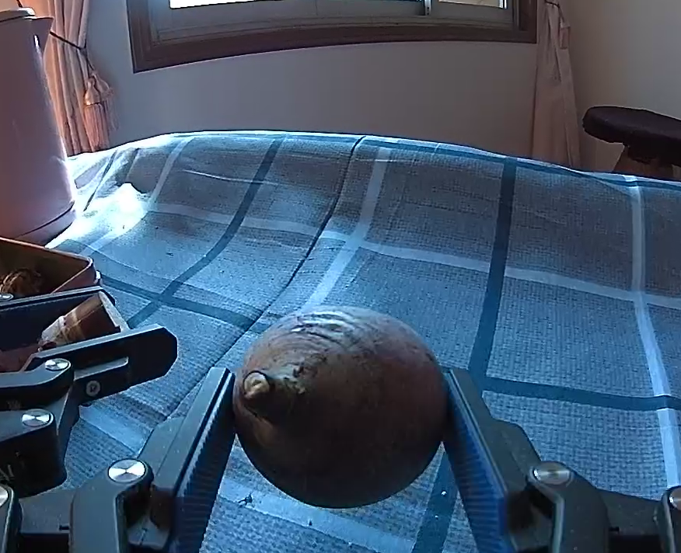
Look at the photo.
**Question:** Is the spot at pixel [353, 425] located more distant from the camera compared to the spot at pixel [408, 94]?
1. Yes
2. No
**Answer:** 2.

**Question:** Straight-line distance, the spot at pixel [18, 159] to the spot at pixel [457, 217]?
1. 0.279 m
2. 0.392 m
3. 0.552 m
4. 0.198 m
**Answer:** 2.

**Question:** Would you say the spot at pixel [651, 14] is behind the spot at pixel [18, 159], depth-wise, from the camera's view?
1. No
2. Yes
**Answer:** 2.

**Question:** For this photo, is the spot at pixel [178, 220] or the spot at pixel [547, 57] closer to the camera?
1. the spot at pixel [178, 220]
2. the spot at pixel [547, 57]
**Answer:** 1.

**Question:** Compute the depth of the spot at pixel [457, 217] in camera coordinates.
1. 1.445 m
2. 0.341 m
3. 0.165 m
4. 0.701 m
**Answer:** 2.

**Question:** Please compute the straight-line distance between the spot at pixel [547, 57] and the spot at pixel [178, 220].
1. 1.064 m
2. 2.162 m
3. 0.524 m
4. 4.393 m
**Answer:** 2.

